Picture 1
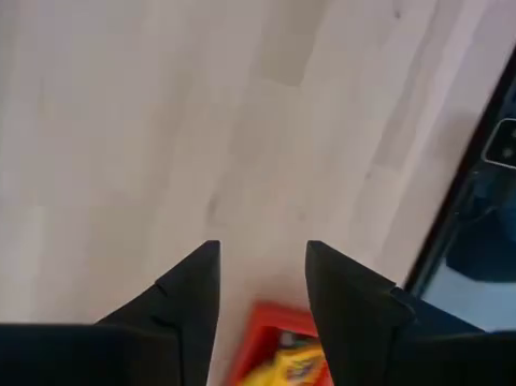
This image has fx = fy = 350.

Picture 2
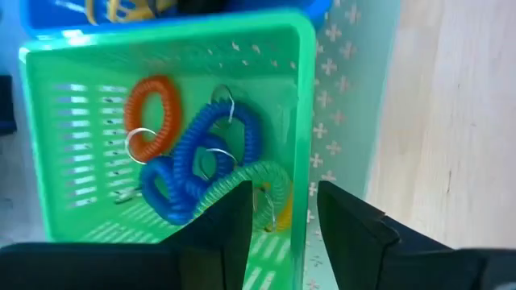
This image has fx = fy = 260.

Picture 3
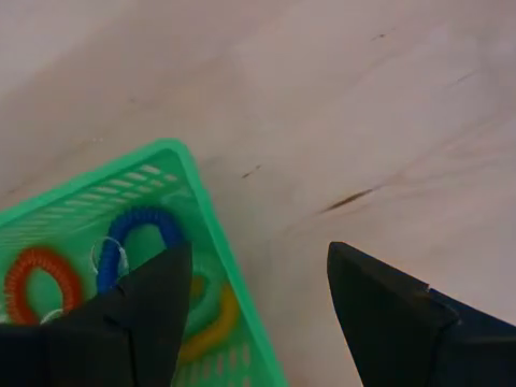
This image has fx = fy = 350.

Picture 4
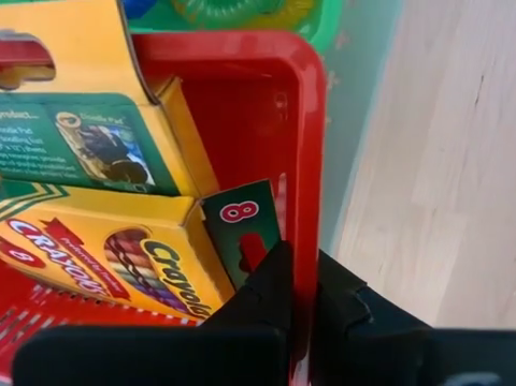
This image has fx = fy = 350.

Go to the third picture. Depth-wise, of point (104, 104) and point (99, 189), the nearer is point (99, 189).
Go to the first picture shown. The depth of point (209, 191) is 32.3 centimeters.
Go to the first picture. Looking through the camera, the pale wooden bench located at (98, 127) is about 28.8 centimeters away.
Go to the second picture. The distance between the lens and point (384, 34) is 24.7 centimeters.
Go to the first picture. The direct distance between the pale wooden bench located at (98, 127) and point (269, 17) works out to 17.3 centimeters.
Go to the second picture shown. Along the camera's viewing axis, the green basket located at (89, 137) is 25.3 centimeters out.
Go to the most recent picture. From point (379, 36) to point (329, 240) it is 17.2 centimeters.
